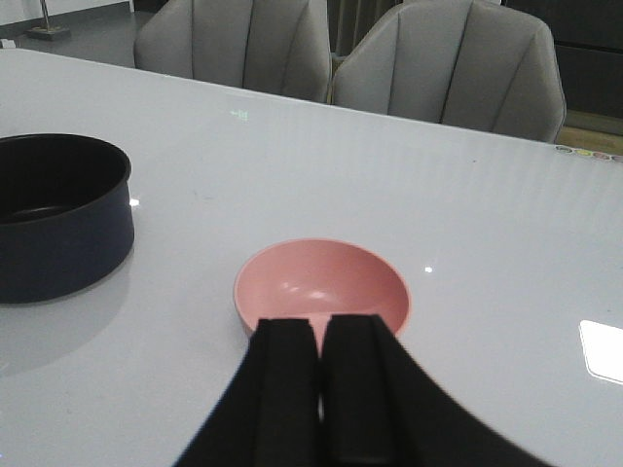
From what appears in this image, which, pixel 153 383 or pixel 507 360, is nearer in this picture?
pixel 153 383

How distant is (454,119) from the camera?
3.596ft

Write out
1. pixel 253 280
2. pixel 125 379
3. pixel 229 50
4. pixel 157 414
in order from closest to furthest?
1. pixel 157 414
2. pixel 125 379
3. pixel 253 280
4. pixel 229 50

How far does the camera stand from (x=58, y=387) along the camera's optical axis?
1.133ft

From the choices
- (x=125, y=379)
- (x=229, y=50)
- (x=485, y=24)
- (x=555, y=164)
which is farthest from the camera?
(x=229, y=50)

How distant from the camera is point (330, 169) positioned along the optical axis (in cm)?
66.9

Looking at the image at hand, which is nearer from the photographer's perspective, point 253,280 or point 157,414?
point 157,414

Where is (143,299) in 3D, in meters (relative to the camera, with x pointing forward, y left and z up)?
(0.427, 0.146, -0.068)

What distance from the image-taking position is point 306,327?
110 millimetres

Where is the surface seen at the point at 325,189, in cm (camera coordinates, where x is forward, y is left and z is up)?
(62.0, -2.2, 4.3)

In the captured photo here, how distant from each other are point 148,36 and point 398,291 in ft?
3.244

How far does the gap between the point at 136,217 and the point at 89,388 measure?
0.748 feet

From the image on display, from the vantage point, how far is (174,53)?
1.157 m

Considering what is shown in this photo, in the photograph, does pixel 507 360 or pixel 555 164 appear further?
pixel 555 164

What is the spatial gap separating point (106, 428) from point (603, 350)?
0.401 m

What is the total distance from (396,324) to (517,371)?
11.9 cm

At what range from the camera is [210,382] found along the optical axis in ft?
1.176

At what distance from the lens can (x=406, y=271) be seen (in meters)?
0.488

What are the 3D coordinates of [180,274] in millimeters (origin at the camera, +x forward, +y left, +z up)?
(457, 122, -50)

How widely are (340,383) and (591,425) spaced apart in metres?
0.349

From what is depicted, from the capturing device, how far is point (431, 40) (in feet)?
3.503

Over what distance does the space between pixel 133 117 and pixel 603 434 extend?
2.389 feet

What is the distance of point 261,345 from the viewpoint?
0.336 ft
